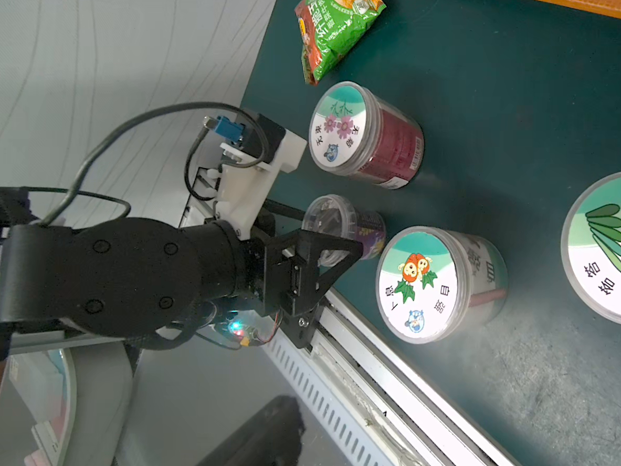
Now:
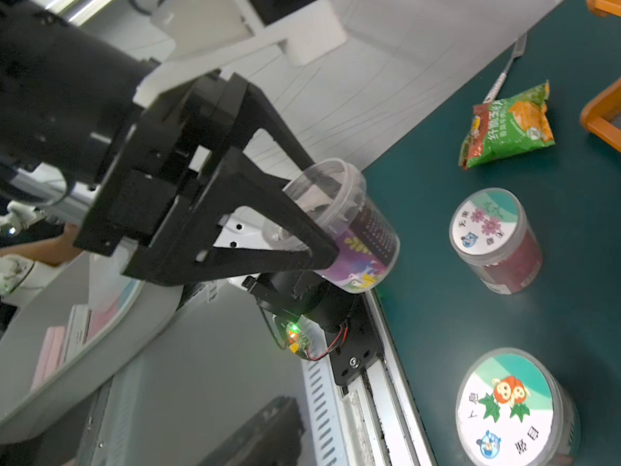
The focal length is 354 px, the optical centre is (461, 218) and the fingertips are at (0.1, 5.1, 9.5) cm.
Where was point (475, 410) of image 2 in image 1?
[395, 300]
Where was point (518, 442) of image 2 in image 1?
[436, 304]
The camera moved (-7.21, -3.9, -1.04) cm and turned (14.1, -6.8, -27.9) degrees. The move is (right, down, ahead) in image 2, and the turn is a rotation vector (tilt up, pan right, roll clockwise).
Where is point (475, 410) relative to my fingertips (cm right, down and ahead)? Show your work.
In image 1: (395, 300)
Lens distortion: small
Corrected for the turn = (395, 300) rotated by (-14.1, 6.8, 27.9) degrees = (379, 358)
Parallax in x = 379 − 475 = -96 px
Pixels from centre = 379 − 461 = -82 px
Depth = (focal length × move right − pixels from centre × move ahead) / parallax = (354 × (-7.21) − (-82) × (-1.04)) / (-96) = (-2552.34 − 85.28) / (-96) = -2637.62 / (-96) = 27.5 cm
Right of the camera ≈ 1.1 cm
Down from the camera ≈ 14.0 cm
From the fingertips = (right, down, depth) − fingertips = (1.1, 14.0, 27.5) − (0.1, 5.1, 9.5) = (1.0, 8.9, 18.0) cm
Between the fingers? no
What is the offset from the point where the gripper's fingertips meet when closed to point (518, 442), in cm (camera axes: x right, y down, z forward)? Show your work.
In image 1: (436, 304)
Lens distortion: small
Corrected for the turn = (436, 304) rotated by (-14.1, 6.8, 27.9) degrees = (414, 385)
Parallax in x = 414 − 518 = -104 px
Pixels from centre = 414 − 461 = -47 px
Depth = (focal length × move right − pixels from centre × move ahead) / parallax = (354 × (-7.21) − (-47) × (-1.04)) / (-104) = (-2552.34 − 48.88) / (-104) = -2601.22 / (-104) = 25.0 cm
Right of the camera ≈ 4.1 cm
Down from the camera ≈ 14.8 cm
From the fingertips = (right, down, depth) − fingertips = (4.1, 14.8, 25.0) − (0.1, 5.1, 9.5) = (4.0, 9.7, 15.5) cm
Between the fingers? no
